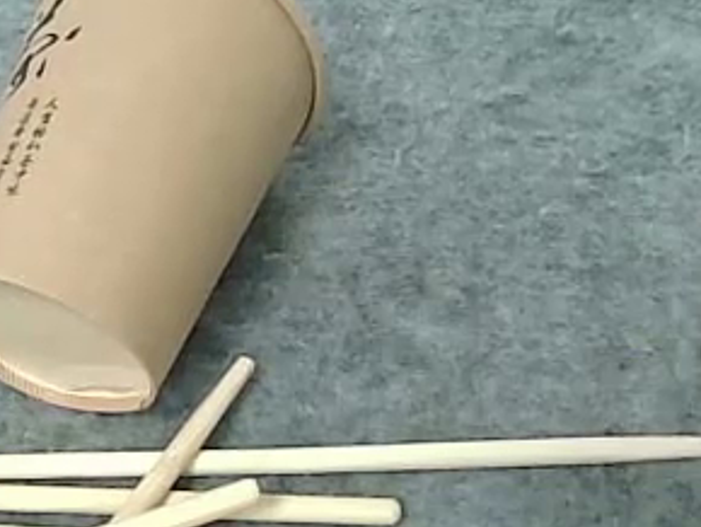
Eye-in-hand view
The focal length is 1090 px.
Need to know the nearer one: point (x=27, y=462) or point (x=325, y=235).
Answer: Point (x=27, y=462).
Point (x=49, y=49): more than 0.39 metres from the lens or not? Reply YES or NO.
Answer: NO.
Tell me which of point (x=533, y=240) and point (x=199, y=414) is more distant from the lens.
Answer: Point (x=533, y=240).
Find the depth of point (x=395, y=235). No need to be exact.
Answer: 0.26 metres.
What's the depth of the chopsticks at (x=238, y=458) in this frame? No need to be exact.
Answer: 0.22 metres.
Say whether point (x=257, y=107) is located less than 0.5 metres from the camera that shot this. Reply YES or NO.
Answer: YES.
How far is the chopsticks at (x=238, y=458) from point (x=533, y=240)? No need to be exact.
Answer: 0.09 metres.
